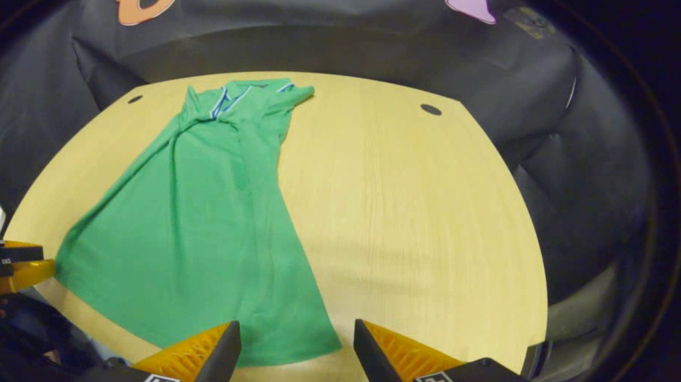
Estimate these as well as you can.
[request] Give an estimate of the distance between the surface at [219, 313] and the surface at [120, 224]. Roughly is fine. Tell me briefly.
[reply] Around 195 mm.
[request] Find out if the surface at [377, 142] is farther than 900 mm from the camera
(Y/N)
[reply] N
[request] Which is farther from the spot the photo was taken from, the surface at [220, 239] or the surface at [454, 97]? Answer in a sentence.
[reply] That's the surface at [454, 97].
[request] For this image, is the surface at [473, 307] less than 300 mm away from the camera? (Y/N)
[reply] Y
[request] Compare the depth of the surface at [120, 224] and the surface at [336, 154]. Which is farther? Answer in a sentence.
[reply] The surface at [336, 154] is more distant.
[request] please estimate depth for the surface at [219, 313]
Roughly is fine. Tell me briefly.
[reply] 168 mm from the camera.
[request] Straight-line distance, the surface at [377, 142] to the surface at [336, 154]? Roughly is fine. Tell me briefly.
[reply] Roughly 81 mm.
